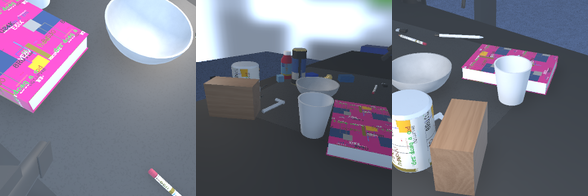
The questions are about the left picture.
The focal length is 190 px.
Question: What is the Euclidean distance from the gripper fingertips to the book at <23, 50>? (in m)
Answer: 0.204 m.

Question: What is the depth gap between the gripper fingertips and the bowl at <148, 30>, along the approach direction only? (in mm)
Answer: 260 mm.

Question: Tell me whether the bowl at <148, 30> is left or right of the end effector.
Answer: Right.

